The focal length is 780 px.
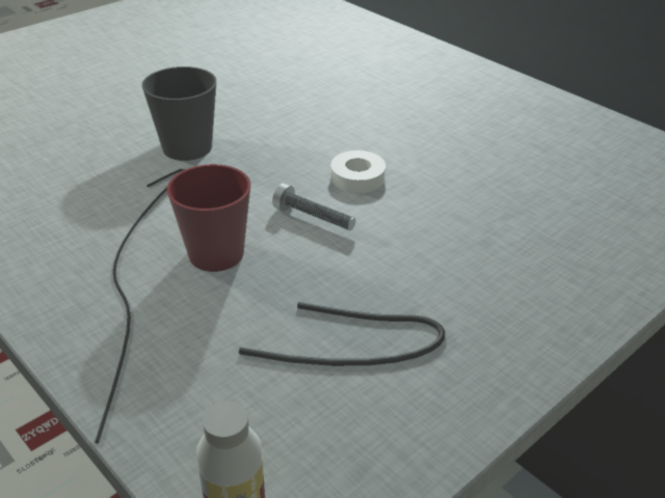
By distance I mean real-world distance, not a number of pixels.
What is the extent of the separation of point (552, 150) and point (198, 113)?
1.471 ft

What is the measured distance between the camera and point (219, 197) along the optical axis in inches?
32.34

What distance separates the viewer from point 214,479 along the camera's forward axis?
52.6 cm

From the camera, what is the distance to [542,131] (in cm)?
104.0

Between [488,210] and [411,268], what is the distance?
14.3 centimetres

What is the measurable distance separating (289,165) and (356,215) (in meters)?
0.132

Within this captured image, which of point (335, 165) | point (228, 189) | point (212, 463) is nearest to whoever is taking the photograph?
point (212, 463)

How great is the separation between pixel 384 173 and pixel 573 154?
0.253 m

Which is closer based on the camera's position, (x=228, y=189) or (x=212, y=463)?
(x=212, y=463)

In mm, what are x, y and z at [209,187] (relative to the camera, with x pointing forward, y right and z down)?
(815, -129, -65)

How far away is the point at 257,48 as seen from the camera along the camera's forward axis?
124.0cm

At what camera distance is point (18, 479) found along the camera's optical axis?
1.554m

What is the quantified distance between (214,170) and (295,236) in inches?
4.55

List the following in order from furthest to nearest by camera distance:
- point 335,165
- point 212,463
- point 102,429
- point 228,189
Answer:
point 335,165 > point 228,189 > point 102,429 > point 212,463

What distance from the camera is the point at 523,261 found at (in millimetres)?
822

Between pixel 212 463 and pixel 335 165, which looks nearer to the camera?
pixel 212 463

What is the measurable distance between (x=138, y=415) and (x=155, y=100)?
16.12 inches

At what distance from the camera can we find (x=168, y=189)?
769 millimetres

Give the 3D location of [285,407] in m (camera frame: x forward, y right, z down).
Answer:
(0.664, -0.040, 0.135)

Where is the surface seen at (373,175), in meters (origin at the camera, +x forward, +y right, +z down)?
(0.915, 0.048, -0.086)

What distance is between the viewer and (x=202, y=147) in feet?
3.181

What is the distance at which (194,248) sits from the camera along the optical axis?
30.90 inches
